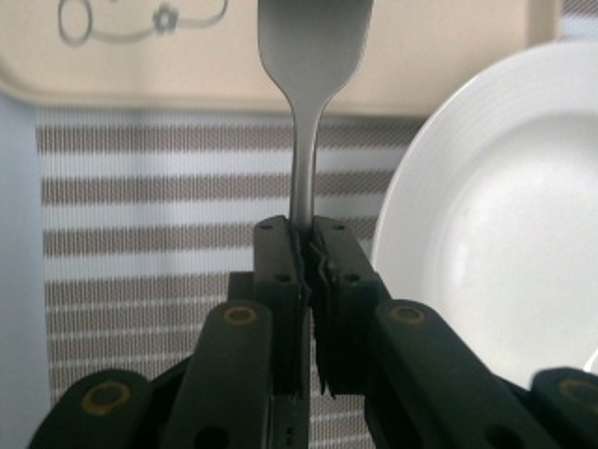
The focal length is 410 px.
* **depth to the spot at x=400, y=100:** 20.3cm
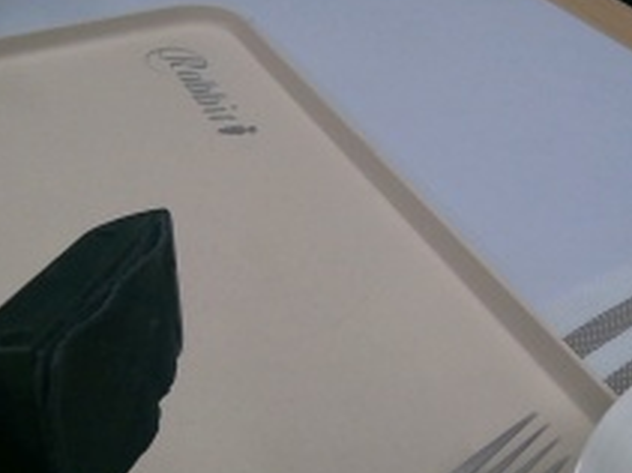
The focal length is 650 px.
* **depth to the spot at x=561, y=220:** 31.2cm
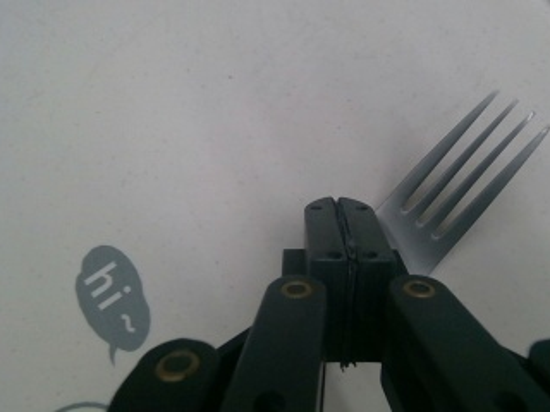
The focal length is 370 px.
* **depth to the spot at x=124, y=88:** 13.2cm
